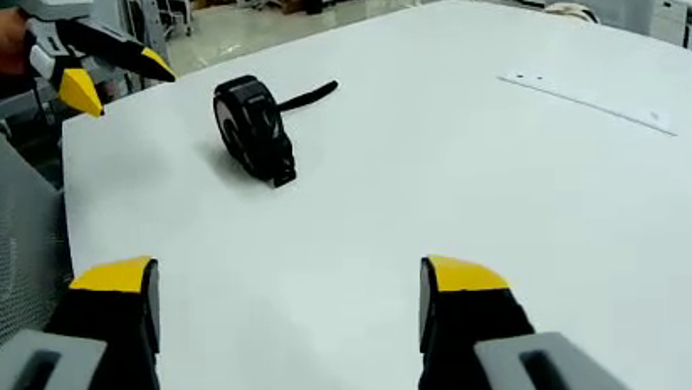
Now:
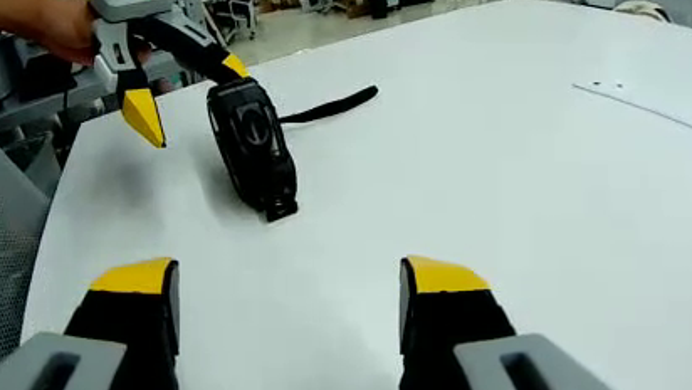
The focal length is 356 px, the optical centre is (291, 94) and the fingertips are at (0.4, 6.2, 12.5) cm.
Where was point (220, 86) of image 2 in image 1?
[229, 83]
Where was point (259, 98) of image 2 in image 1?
[262, 91]
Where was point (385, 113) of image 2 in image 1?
[345, 106]
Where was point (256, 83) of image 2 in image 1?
[256, 80]
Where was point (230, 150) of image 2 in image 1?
[241, 134]
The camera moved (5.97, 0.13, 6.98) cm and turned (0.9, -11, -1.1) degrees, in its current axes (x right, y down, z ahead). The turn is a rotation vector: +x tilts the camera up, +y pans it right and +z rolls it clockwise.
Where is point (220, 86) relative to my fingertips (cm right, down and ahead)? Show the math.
Match in image 1: (229, 83)
Lens distortion: small
With the camera's turn undone = (229, 83) rotated by (-0.9, 11, 1.1) degrees = (298, 88)
Disparity in x = 298 - 220 = 78 px
Pixels from centre = 298 - 291 = 7 px
Depth = (focal length · move right - pixels from centre · move ahead) / disparity = (356 · 5.97 - 7 · 6.98) / 78 = (2125.32 - 48.86) / 78 = 2076.46 / 78 = 26.6 cm
Right of the camera = (x - centre x) · depth / focal length = (220 - 291) · 26.6 / 356 = -5.3 cm
Down from the camera = (y - centre y) · depth / focal length = (86 - 94) · 26.6 / 356 = -0.6 cm
From the fingertips = (right, down, depth) - fingertips = (-5.3, -0.6, 26.6) - (0.4, 6.2, 12.5) = (-5.7, -6.8, 14.1) cm
Is that point where the fingertips would close? no
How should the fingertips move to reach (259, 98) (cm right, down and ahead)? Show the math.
Match in image 1: (262, 91)
Lens distortion: small
With the camera's turn undone = (262, 91) rotated by (-0.9, 11, 1.1) degrees = (331, 97)
Disparity in x = 331 - 259 = 72 px
Pixels from centre = 331 - 291 = 40 px
Depth = (focal length · move right - pixels from centre · move ahead) / disparity = (356 · 5.97 - 40 · 6.98) / 72 = (2125.32 - 279.2) / 72 = 1846.12 / 72 = 25.6 cm
Right of the camera = (x - centre x) · depth / focal length = (259 - 291) · 25.6 / 356 = -2.3 cm
Down from the camera = (y - centre y) · depth / focal length = (98 - 94) · 25.6 / 356 = 0.3 cm
From the fingertips = (right, down, depth) - fingertips = (-2.3, 0.3, 25.6) - (0.4, 6.2, 12.5) = (-2.7, -5.9, 13.1) cm
Is that point where the fingertips would close? no
